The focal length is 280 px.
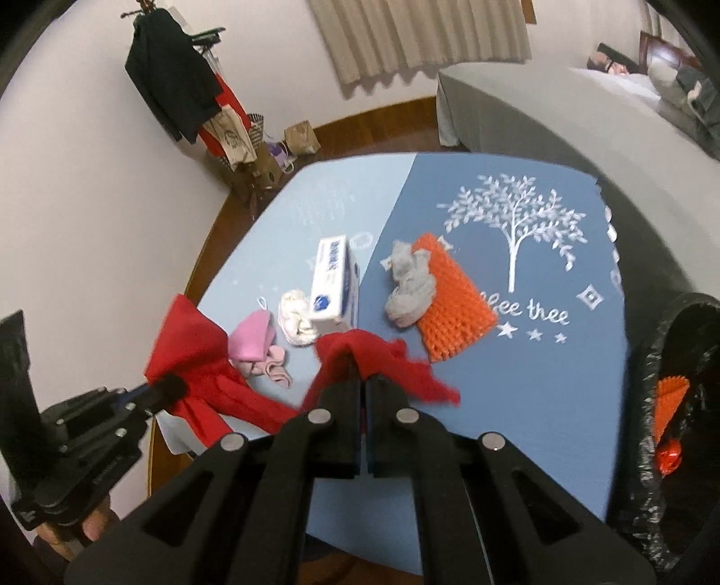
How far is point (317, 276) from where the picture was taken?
275 millimetres

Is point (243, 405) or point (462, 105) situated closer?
point (243, 405)

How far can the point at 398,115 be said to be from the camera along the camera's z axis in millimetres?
1813

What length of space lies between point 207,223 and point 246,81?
1.195 m

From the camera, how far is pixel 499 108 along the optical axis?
79.0 centimetres

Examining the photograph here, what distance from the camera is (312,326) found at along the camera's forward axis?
11.11 inches

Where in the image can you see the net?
(455, 306)

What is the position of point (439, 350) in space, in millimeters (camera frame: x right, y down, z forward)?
(69, 49, 237)

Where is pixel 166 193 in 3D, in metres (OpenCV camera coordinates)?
(-0.965, -0.501, 1.039)

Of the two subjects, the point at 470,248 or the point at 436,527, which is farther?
the point at 470,248

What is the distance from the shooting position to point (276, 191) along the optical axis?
154.3cm

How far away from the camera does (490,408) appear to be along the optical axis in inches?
8.05

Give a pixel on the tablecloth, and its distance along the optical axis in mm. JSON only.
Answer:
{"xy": [531, 405], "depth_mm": 192}

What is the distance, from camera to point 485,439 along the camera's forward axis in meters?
0.066

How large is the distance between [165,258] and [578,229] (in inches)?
54.61

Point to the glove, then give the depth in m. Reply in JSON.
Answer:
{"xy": [383, 360], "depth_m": 0.123}

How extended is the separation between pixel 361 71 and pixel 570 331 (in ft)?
6.832

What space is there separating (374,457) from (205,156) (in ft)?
6.143

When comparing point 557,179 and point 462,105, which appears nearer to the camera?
point 557,179

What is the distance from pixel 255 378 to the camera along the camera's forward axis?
29.2 centimetres
